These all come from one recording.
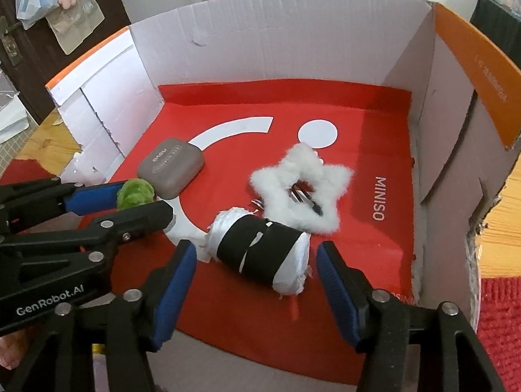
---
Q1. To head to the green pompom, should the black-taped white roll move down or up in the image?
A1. up

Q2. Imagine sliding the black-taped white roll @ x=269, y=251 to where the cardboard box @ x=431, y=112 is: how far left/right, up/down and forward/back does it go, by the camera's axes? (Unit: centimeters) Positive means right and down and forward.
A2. (+12.0, -8.3, +2.1)

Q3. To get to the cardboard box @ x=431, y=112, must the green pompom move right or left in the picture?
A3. right

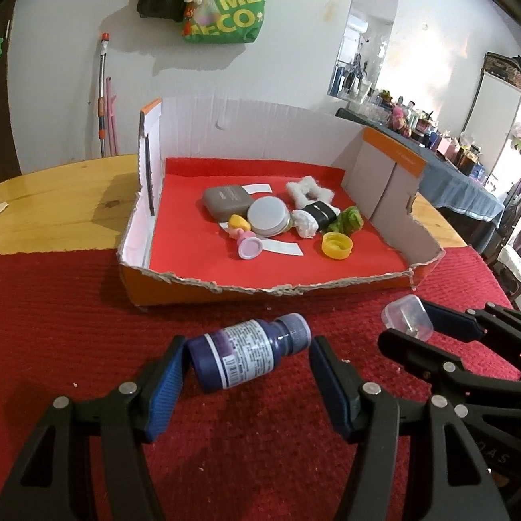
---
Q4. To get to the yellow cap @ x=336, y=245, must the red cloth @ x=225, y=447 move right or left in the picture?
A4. right

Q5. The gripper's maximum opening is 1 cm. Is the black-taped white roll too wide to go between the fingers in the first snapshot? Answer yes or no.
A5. Yes.

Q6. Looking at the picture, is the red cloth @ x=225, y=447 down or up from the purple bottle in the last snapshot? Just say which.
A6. down

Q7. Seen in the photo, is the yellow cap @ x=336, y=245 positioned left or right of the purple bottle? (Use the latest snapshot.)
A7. right

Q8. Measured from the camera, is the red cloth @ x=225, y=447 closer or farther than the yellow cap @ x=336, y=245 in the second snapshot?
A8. closer

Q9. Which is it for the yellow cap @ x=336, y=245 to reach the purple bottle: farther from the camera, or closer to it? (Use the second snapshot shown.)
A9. closer

